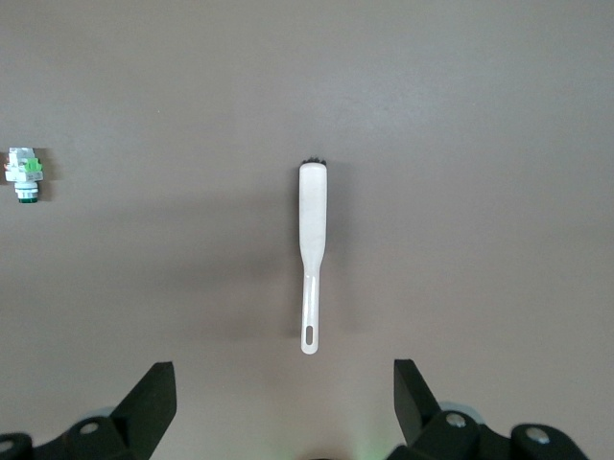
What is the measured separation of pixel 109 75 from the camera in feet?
1.774

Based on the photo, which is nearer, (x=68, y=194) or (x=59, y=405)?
(x=68, y=194)

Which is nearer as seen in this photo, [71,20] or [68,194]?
[71,20]

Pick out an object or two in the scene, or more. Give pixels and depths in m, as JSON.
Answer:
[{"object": "white component", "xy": [24, 174], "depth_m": 0.546}, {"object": "beige brush", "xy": [312, 241], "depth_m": 0.547}]

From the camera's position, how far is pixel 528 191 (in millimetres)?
560

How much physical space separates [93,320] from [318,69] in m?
0.559

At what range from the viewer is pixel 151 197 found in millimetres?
583

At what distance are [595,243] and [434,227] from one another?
255 millimetres

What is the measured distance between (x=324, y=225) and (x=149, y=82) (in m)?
0.333

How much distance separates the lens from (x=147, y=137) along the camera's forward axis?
56.1cm

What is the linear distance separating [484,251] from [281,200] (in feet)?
1.086

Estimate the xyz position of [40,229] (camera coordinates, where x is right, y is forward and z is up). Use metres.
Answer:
(-0.441, 0.603, 0.003)

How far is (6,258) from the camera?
61.7cm

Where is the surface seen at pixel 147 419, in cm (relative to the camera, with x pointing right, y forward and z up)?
(-5.4, 12.3, -6.3)

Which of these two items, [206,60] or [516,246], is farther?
[516,246]

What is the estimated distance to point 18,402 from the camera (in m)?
0.683

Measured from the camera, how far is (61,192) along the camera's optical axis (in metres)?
0.587

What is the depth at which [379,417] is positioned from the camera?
0.667 metres
